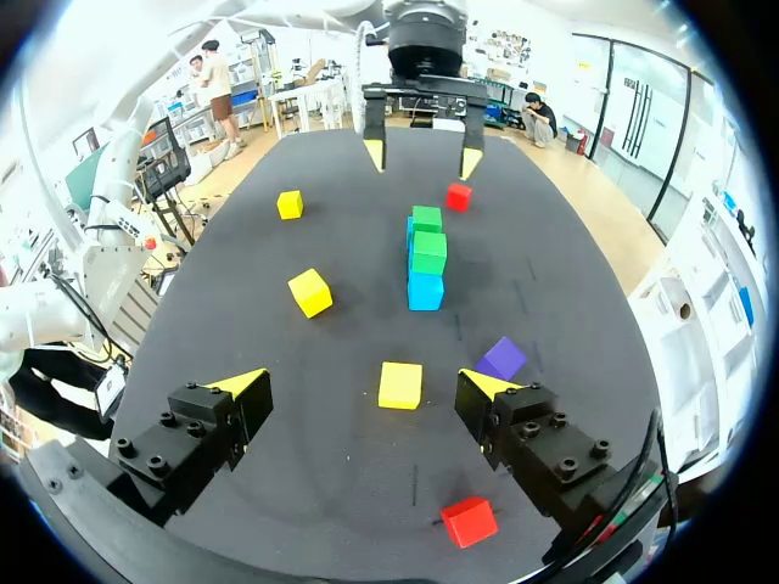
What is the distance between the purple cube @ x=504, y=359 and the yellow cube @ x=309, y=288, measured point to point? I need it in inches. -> Approx. 7.2 in.
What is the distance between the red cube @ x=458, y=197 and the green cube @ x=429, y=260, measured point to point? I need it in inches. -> Approx. 6.9 in.
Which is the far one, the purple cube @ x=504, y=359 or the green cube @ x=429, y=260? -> The green cube.
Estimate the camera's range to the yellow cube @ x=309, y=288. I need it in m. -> Approx. 0.237 m.
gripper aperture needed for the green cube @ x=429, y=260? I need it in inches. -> Approx. 1.2 in.
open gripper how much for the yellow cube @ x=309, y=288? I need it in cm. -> Approx. 3.3 cm.
